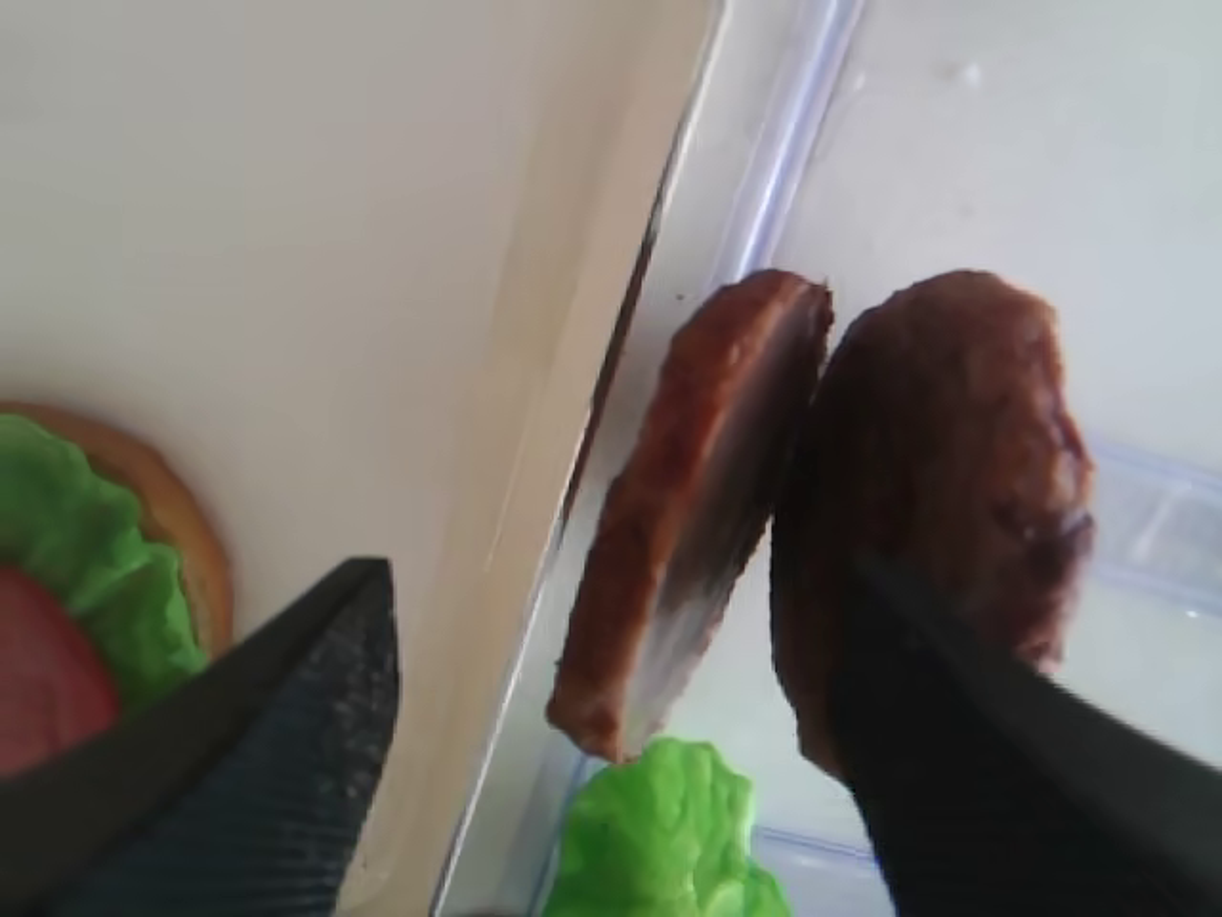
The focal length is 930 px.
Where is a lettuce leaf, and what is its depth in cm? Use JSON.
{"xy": [69, 524], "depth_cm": 18.8}
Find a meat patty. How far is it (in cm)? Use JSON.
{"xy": [944, 463], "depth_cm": 13.4}
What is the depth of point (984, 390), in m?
0.13
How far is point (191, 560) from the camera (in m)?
0.20
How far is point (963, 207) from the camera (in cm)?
20.0
